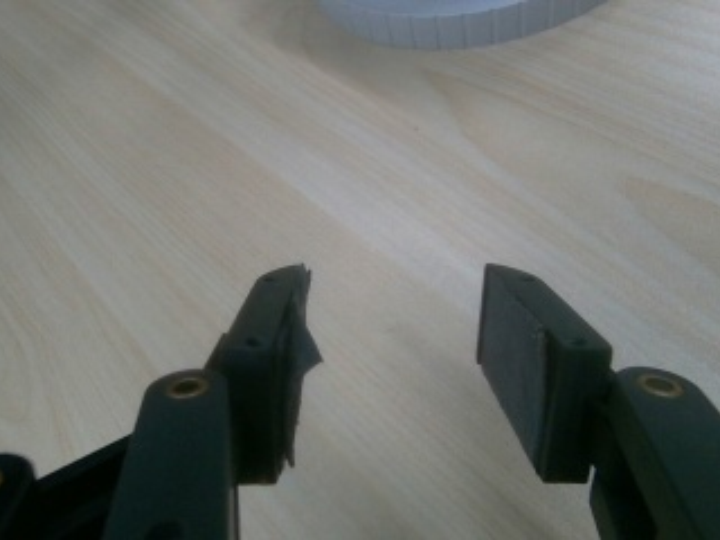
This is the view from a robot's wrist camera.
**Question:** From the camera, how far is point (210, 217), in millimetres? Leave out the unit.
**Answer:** 190

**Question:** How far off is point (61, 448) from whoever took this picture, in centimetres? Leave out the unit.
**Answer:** 16.5

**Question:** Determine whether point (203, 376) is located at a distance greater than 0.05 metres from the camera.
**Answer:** Yes.

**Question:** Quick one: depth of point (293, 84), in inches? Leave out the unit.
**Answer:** 8.2

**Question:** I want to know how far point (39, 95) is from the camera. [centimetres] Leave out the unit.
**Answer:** 25.2

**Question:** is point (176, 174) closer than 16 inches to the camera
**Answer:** Yes.

